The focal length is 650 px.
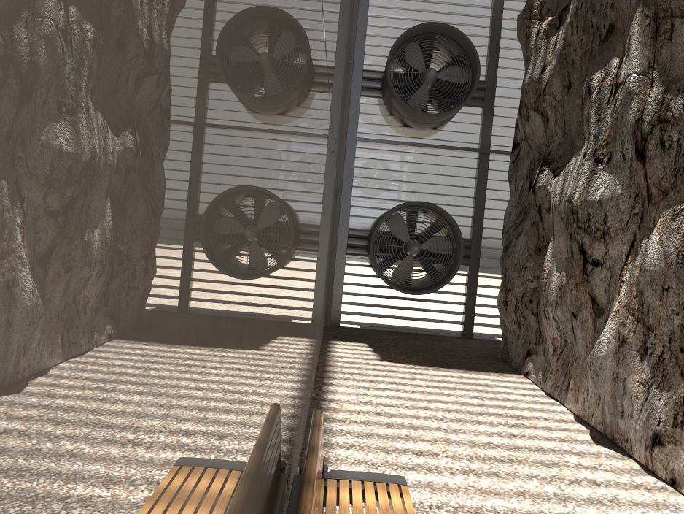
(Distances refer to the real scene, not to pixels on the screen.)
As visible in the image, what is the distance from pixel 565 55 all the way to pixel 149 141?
8600 millimetres

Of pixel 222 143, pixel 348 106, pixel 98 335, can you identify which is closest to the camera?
pixel 98 335

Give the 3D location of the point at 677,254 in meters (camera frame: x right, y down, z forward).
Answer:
(2.70, -0.02, 5.17)

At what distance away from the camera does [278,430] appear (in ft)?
6.95

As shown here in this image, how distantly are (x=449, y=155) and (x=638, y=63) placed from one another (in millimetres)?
6193

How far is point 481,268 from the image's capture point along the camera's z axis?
12506 millimetres

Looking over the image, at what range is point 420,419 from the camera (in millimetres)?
6289

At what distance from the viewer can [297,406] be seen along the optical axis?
3348 mm

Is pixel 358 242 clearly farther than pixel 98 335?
Yes

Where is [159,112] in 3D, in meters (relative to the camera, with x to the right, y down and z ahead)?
(-0.14, -0.11, 0.50)

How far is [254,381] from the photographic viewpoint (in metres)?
1.30

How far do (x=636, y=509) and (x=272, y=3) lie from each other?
456cm

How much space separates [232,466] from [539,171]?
8469mm

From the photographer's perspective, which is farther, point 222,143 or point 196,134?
point 222,143

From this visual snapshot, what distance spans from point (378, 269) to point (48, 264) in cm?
1072

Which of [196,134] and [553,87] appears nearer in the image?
[196,134]

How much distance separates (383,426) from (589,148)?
3.80m

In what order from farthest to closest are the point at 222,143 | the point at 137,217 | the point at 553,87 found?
the point at 553,87
the point at 222,143
the point at 137,217

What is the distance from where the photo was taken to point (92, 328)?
1.32 feet

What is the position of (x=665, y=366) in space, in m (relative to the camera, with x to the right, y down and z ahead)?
(2.66, 0.90, 5.31)

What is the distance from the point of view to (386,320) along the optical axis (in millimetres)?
12526

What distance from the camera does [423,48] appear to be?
12.1 m

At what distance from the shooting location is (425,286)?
11393 mm
